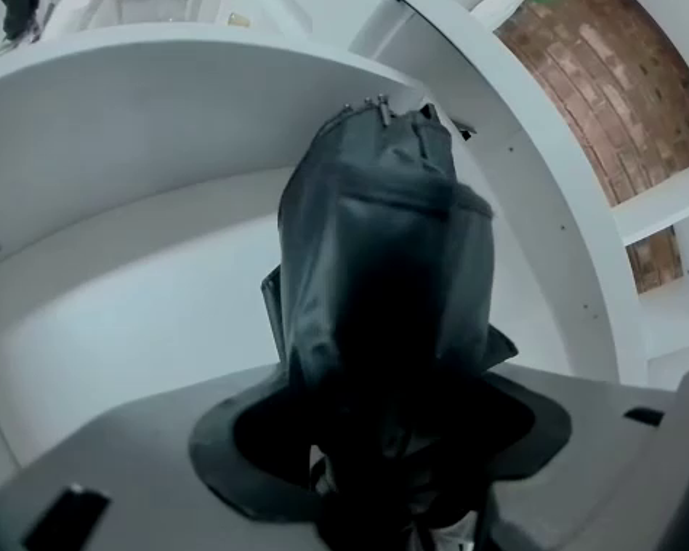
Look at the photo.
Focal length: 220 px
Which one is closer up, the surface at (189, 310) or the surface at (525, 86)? the surface at (525, 86)
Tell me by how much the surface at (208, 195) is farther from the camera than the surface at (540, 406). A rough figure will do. 52 mm
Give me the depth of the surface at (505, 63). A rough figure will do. 50 mm
